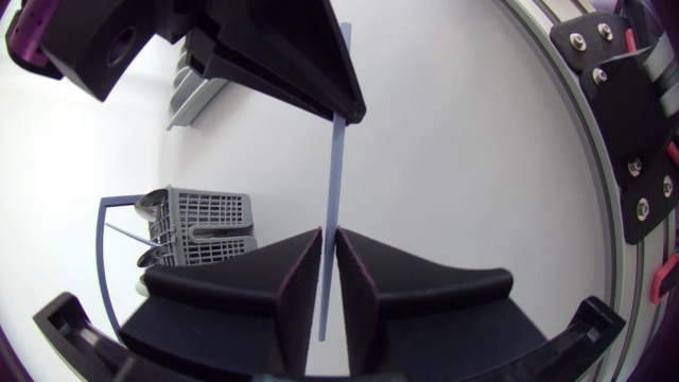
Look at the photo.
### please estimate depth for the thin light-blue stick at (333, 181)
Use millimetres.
115

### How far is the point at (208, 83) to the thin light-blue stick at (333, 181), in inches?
15.0

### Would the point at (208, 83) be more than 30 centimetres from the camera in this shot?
yep

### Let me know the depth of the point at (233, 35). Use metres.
0.072

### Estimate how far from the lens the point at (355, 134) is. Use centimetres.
23.1

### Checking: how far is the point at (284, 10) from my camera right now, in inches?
2.9

